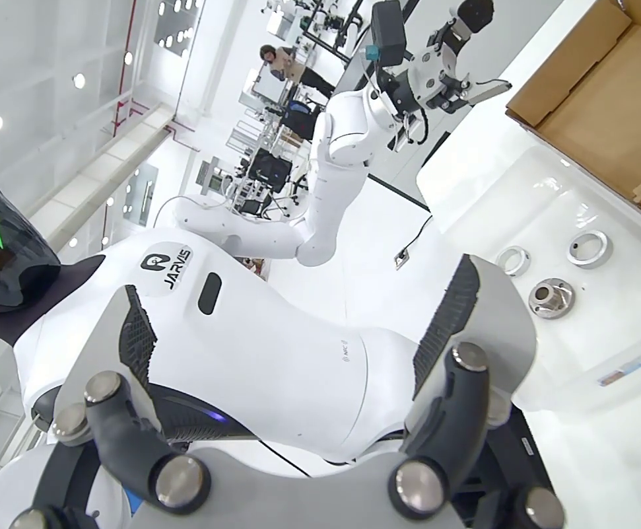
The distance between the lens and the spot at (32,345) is 0.348 meters.
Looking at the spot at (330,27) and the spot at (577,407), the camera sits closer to the spot at (577,407).
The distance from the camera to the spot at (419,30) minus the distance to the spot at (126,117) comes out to -3.750 meters.
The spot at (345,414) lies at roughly 0.454 meters from the camera.
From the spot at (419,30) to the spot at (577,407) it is 0.917 meters.
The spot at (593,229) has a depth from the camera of 0.417 meters.
